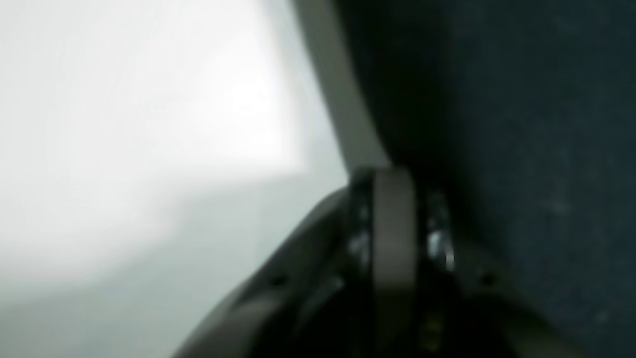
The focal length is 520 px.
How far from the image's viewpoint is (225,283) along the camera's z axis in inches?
4.68

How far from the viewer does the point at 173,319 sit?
0.383 ft

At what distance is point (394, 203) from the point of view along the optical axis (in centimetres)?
9.6

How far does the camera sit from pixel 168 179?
0.118 metres

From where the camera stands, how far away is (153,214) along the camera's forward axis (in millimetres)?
117

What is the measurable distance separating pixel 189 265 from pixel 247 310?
41 mm

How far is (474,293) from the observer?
8.0 cm

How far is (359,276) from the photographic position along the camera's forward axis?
0.297ft

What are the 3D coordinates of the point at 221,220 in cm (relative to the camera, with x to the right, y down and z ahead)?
(-2.1, 0.9, 11.9)

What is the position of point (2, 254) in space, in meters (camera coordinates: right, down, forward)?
(-0.063, 0.016, 0.113)

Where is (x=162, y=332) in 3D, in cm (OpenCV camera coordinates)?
(-3.3, 3.4, 11.6)

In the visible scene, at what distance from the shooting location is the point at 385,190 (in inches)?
3.83

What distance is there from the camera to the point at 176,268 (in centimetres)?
11.7
